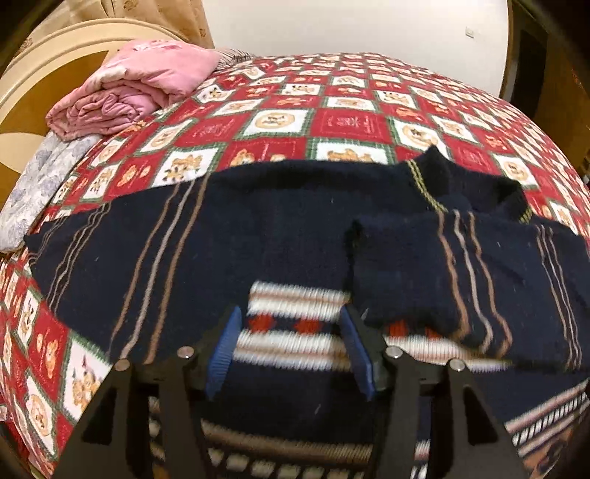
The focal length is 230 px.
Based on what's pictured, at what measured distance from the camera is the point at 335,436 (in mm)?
79

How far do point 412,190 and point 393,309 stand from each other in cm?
10.9

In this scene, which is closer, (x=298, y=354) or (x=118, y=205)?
(x=298, y=354)

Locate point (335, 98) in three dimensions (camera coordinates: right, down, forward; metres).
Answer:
(0.078, -0.257, 0.312)

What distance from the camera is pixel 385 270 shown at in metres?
0.129

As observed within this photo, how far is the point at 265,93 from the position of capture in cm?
36.6

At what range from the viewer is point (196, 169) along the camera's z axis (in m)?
0.228

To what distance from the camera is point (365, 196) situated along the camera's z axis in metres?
0.167

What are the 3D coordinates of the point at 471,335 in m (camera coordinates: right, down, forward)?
(0.108, 0.050, 0.093)

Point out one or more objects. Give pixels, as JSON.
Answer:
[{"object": "white wall", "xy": [350, 29]}]

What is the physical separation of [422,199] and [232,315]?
16.7 centimetres

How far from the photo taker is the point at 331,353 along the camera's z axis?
0.105 meters

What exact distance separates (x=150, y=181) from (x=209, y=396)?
0.853ft

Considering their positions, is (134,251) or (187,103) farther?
(187,103)

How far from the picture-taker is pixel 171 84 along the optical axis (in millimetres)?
383

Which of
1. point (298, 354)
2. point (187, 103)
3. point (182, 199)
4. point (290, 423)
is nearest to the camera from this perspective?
point (290, 423)

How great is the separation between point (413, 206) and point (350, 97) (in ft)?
0.925

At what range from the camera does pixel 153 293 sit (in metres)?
0.135
